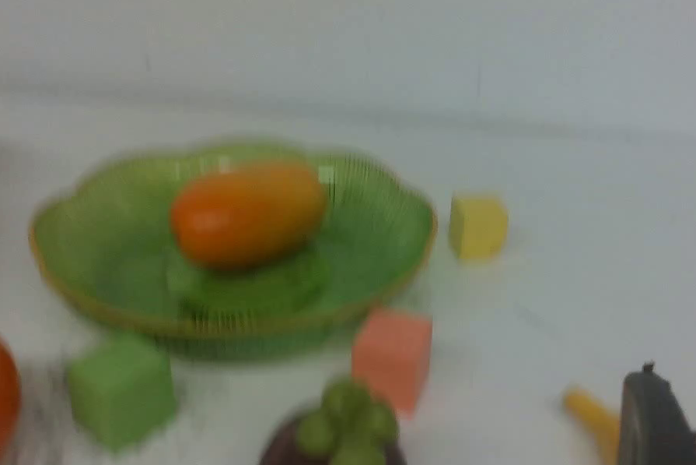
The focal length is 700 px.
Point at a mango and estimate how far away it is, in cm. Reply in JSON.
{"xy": [247, 213], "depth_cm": 44.9}
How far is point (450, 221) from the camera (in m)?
0.542
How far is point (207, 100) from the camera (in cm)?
76.7
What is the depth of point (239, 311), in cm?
44.1
